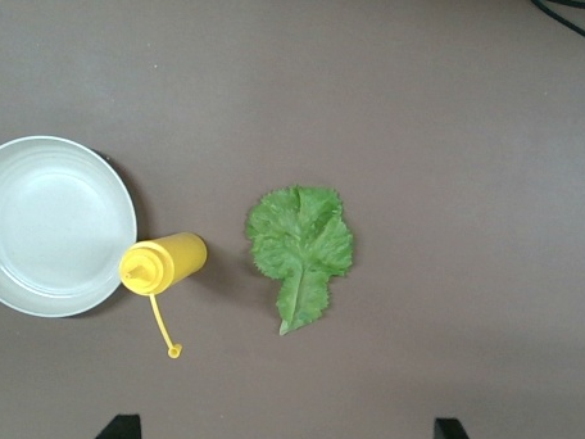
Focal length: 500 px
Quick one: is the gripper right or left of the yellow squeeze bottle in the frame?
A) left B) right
B)

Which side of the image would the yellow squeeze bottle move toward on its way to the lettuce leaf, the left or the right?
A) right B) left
A)

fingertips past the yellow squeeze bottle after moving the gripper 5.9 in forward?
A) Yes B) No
B)

